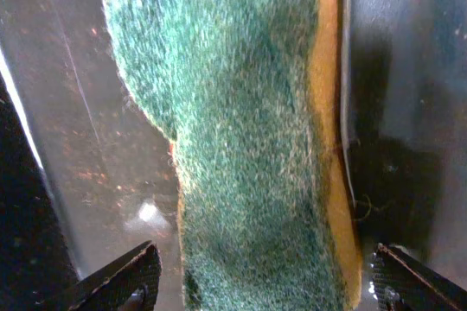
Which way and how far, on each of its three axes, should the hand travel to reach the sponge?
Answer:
left: 0.4 inches, up: 2.5 inches, back: 0.1 inches
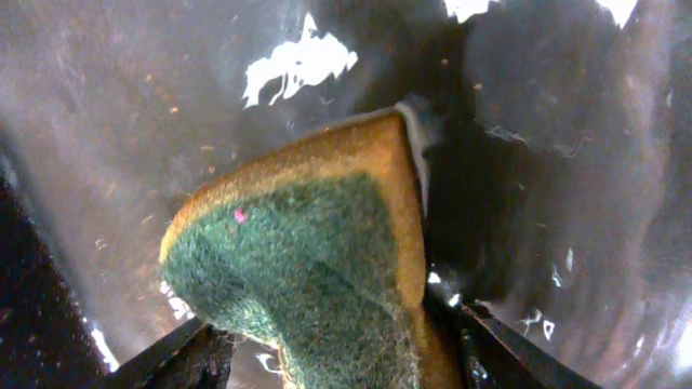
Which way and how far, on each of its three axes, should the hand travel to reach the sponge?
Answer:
left: 0.3 inches, up: 1.2 inches, back: 0.6 inches
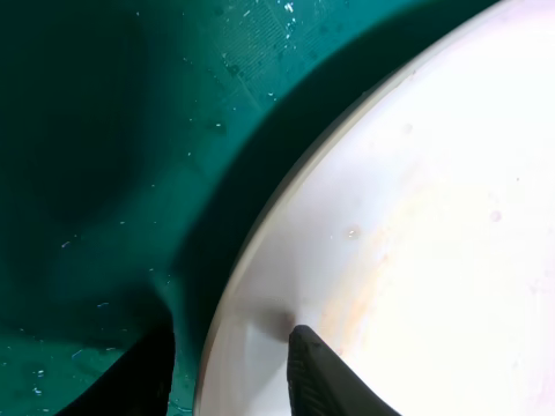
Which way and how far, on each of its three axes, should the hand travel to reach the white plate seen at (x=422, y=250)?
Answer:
right: 2.0 inches, up: 0.7 inches, forward: 0.5 inches
